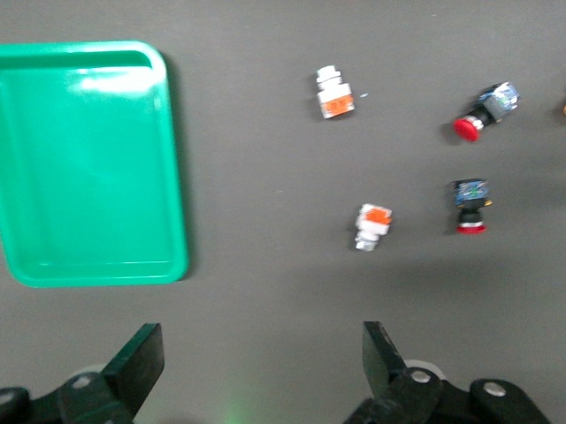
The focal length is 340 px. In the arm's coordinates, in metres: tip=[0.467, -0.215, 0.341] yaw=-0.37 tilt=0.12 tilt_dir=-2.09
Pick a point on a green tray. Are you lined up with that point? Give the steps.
Green tray: pixel (91, 211)
Spot straight below the gripper: (282, 210)
Error right in the picture ≈ -0.284 m
Error up in the picture ≈ 0.003 m
Picture right, in the arm's axes = (cos(yaw), sin(yaw)) = (cos(-0.37), sin(-0.37)) = (0.932, -0.362)
Picture up, in the arm's axes = (-sin(yaw), cos(yaw)) = (0.362, 0.932)
Move = error right · picture right + error up · picture up = -0.284 · (0.932, -0.362) + 0.003 · (0.362, 0.932) = (-0.264, 0.106) m
New position = tip + move = (0.467, -0.215) + (-0.264, 0.106) = (0.203, -0.109) m
Length of the move = √((-0.264)² + 0.106²) = 0.284 m
Lined up (within 0.02 m)? 0.284 ≥ 0.02, so no
